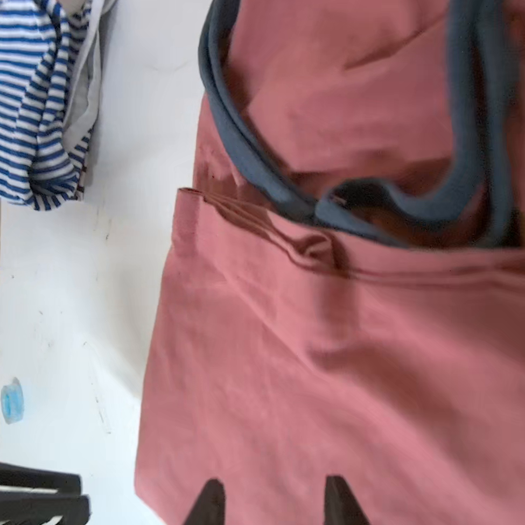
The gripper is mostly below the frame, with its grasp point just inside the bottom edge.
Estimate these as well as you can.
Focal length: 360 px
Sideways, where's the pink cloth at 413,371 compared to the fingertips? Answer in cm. From here, 5 centimeters right.
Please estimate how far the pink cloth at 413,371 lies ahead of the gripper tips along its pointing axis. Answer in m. 0.04 meters forward.
